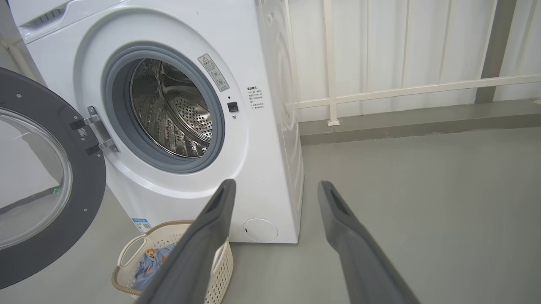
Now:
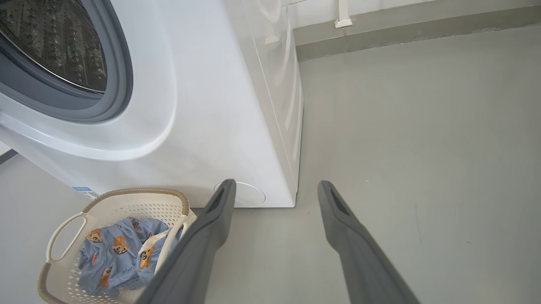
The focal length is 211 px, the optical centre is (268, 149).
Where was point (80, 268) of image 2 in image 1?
[135, 277]
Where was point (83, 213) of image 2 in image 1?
[146, 235]
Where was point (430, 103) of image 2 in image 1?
[392, 181]
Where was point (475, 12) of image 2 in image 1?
[424, 122]
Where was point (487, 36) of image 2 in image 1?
[435, 138]
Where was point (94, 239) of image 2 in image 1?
[151, 255]
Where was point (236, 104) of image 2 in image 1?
[273, 168]
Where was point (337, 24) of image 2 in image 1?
[329, 124]
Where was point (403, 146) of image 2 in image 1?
[373, 208]
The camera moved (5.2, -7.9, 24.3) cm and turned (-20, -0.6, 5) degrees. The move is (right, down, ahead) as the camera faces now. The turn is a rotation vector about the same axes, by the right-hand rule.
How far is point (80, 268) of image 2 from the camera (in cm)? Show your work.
Match in image 1: (135, 277)
Lens distortion: too large to triangulate
Depth ≈ 41.0 cm
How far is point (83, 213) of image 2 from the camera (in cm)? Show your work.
Match in image 1: (146, 235)
Lens distortion: too large to triangulate
Depth ≈ 44.2 cm
